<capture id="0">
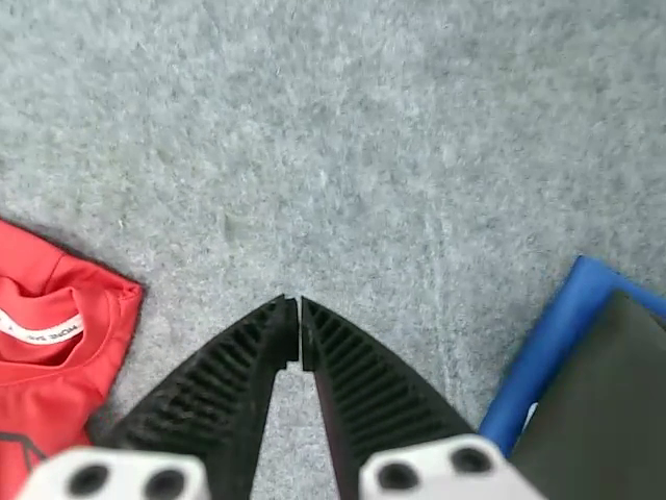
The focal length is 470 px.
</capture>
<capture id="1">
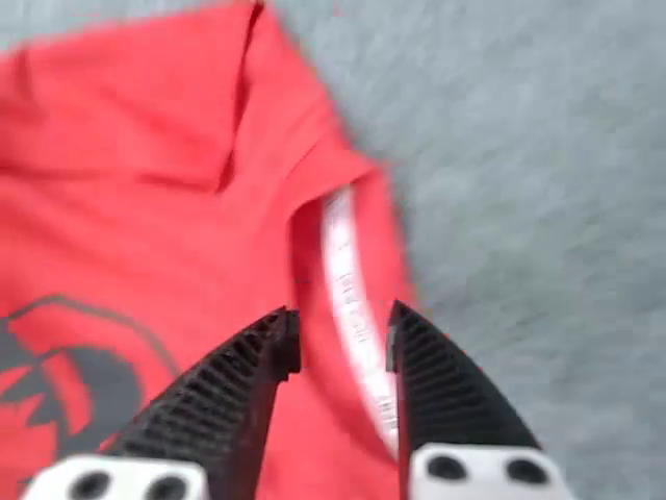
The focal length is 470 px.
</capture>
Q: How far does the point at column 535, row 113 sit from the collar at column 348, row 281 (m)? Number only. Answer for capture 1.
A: 0.094
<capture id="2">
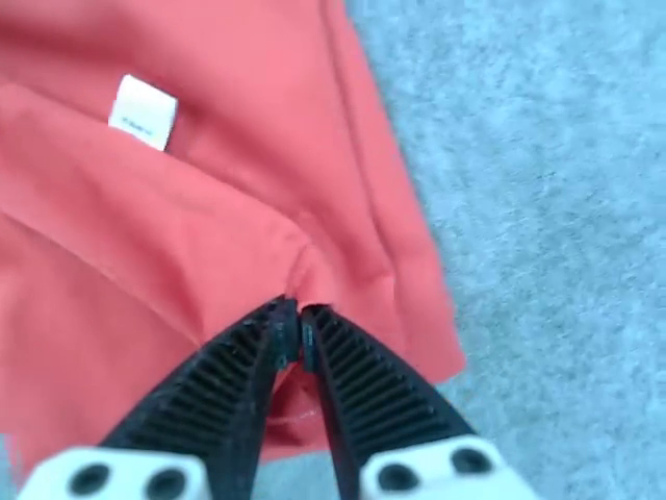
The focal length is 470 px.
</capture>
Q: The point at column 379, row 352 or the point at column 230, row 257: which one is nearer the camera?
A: point at column 379, row 352
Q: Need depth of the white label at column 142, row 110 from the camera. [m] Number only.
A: 0.136
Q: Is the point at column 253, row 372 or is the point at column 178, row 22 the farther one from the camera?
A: point at column 178, row 22
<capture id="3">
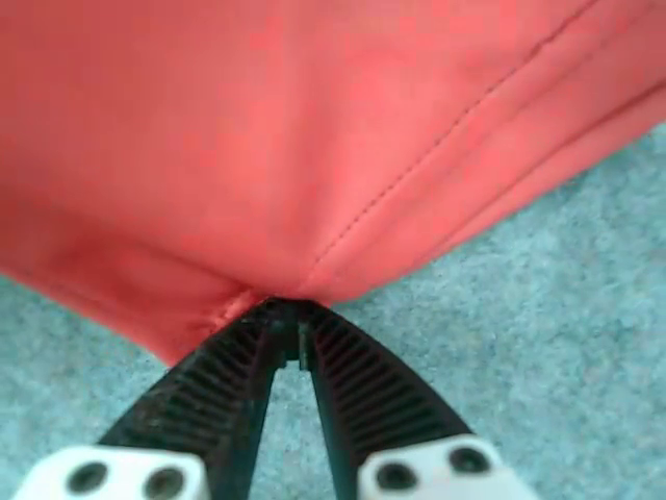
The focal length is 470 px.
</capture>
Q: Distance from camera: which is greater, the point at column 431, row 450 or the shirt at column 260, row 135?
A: shirt at column 260, row 135
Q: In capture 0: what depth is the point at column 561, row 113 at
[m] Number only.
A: 0.210
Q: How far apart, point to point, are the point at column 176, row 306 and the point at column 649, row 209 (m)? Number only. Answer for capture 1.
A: 0.180
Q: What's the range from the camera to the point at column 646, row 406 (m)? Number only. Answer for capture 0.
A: 0.181
